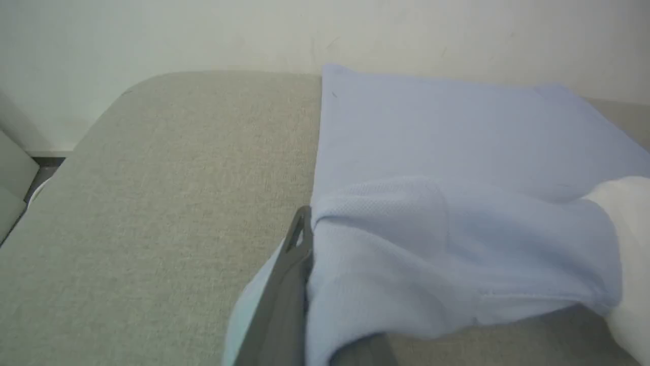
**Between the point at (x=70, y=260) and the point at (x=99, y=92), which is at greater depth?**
the point at (x=99, y=92)

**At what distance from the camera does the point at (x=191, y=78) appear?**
approx. 382 mm

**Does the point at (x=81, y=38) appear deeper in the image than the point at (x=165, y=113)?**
yes

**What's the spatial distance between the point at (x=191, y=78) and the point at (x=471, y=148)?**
approx. 402 mm

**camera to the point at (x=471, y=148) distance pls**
approx. 276 mm

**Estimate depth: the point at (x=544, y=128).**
approx. 316 mm

